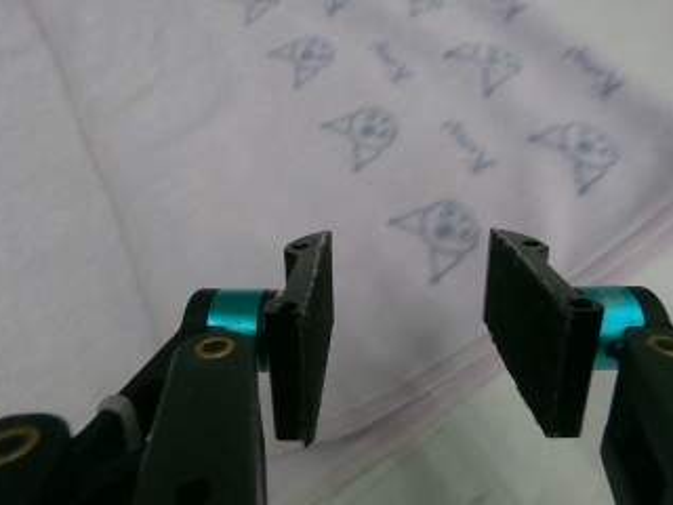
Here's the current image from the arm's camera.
Operator: Depth estimate for pixel [411, 93], please.
(a) 17.9 cm (b) 3.7 cm (c) 1.7 cm (d) 8.2 cm
Robot: a
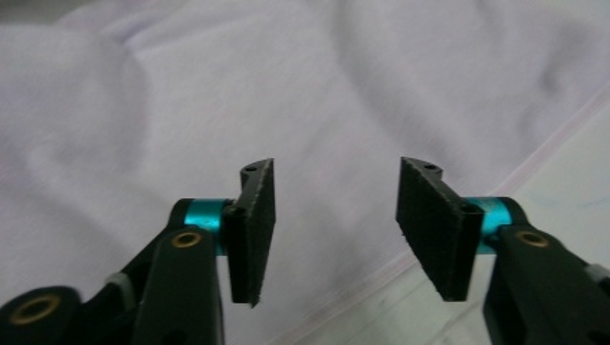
Operator: Depth estimate for pixel [426, 17], please.
(a) 11.6 cm (b) 23.0 cm
Robot: b
